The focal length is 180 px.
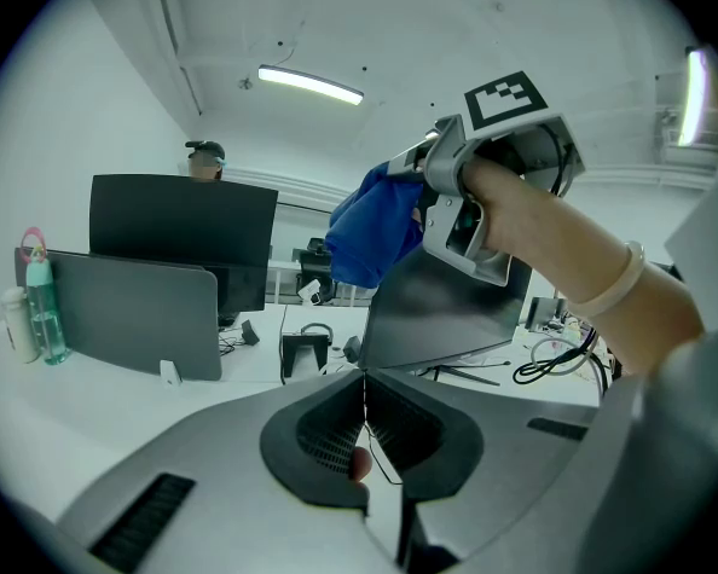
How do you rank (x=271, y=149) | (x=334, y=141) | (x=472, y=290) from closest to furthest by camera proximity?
(x=472, y=290), (x=271, y=149), (x=334, y=141)

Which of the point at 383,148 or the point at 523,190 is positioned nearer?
the point at 523,190

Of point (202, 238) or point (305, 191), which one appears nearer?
point (202, 238)

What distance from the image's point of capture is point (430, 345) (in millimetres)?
350

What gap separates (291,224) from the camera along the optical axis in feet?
10.242

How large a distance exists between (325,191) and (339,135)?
111.7 cm

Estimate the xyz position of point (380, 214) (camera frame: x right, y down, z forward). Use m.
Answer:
(0.024, -0.083, 0.199)

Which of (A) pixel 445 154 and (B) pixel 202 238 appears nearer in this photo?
(A) pixel 445 154

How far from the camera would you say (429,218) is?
14.3 centimetres

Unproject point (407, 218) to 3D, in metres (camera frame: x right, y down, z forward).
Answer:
(0.057, -0.081, 0.202)

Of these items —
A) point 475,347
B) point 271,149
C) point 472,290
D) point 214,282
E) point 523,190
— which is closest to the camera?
point 523,190

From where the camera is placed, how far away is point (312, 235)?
3314mm

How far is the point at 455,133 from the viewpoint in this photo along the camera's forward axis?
0.335 ft

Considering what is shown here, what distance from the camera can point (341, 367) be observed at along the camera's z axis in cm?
48.1

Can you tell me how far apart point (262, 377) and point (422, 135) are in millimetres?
3668

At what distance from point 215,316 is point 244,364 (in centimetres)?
19.3

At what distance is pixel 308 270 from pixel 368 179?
2.210m

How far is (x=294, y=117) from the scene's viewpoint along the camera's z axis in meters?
2.240

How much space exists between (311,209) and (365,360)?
11.199 ft

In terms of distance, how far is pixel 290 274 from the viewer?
294.5 cm

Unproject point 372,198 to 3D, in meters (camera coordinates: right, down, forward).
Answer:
(0.016, -0.103, 0.199)

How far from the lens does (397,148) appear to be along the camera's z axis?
9.351ft

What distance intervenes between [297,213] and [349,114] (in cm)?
190.2
